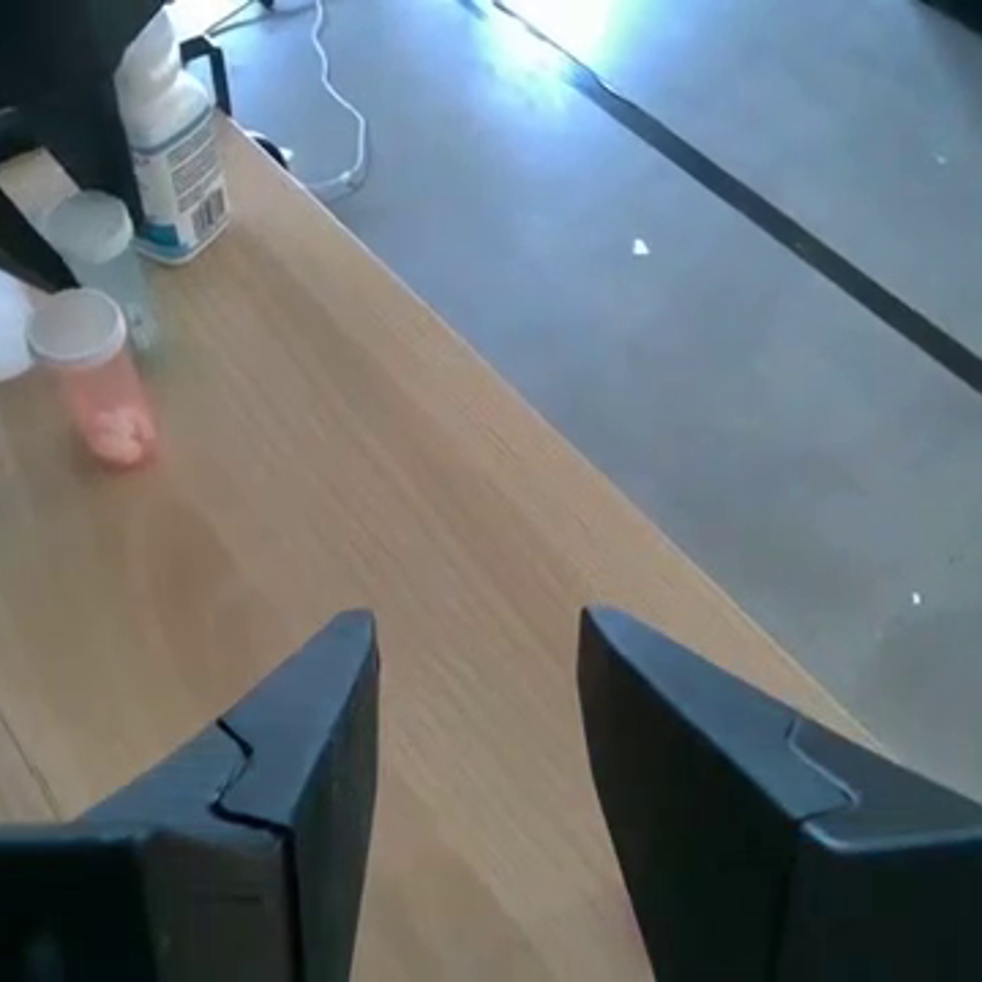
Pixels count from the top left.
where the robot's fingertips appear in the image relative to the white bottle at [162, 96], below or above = below
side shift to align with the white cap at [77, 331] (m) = left by 0.105
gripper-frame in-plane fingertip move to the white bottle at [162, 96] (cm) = left by 9.4 / up by 7.6
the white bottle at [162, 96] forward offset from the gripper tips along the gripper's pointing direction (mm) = 226
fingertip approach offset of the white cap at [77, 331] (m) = 0.152
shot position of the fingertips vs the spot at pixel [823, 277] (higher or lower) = lower
